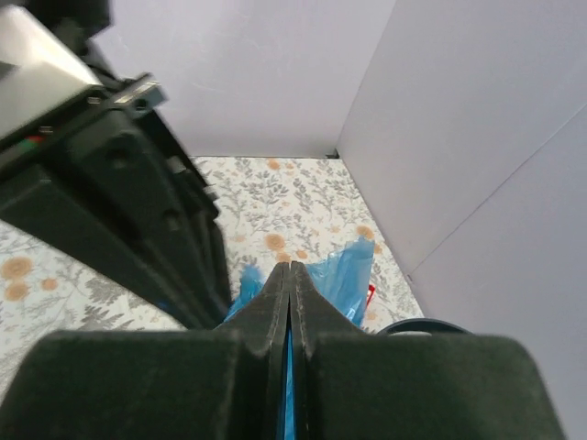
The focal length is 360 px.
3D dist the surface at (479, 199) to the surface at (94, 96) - 56.6 cm
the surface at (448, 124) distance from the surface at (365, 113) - 24.9 cm
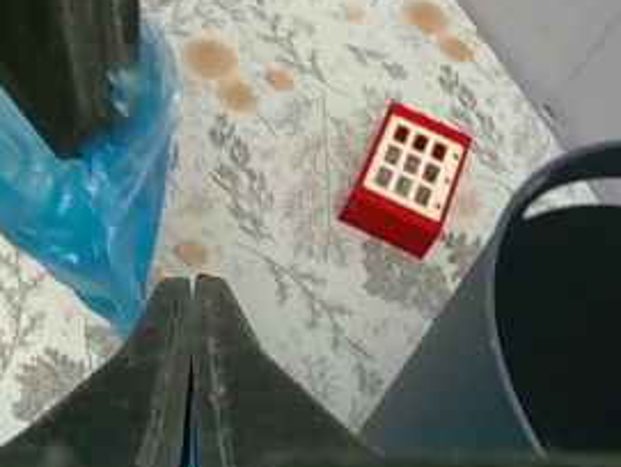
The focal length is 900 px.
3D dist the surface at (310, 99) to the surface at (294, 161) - 6.2 cm
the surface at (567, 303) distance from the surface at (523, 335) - 3.3 cm
